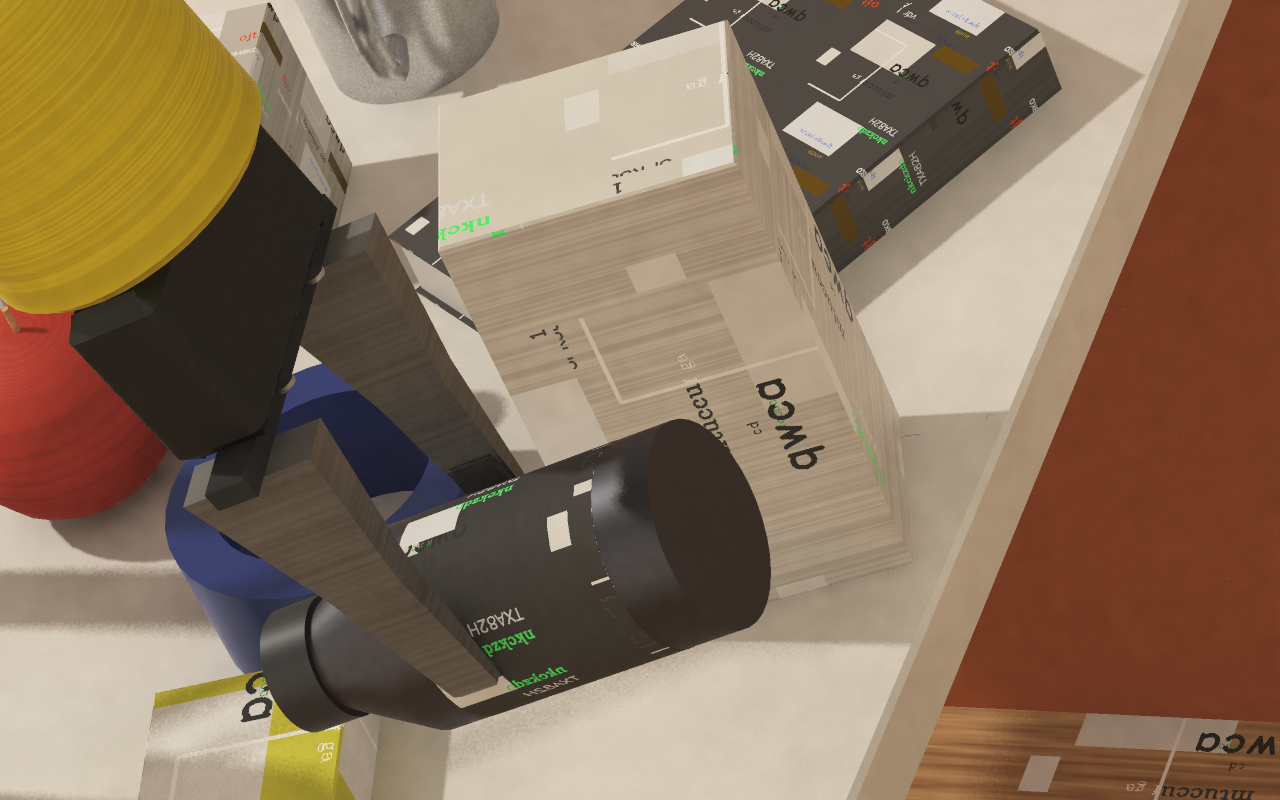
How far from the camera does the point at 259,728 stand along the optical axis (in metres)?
1.633

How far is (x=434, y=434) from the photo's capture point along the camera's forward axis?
1.182 m

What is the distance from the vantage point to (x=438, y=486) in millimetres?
1653

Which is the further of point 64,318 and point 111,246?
point 64,318

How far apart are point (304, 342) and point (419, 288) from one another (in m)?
0.641

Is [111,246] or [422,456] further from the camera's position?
[422,456]

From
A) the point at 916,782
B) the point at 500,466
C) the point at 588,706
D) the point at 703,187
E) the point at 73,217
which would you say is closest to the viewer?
the point at 73,217

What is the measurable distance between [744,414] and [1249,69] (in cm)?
66.5

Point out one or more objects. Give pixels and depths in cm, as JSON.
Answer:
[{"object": "box", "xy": [674, 290], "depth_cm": 154.7}]

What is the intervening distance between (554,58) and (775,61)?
0.120 metres

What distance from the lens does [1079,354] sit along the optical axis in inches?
67.07

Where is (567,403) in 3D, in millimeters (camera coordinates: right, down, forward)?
(-22, 1, 1576)

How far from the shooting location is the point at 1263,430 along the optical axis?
2.355 m

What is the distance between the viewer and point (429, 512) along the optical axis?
46.33 inches

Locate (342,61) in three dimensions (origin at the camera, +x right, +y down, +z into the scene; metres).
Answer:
(-0.108, -0.123, 1.885)

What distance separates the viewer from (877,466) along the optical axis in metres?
1.609

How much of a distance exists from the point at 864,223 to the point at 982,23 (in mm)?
85

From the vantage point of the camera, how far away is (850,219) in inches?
68.16
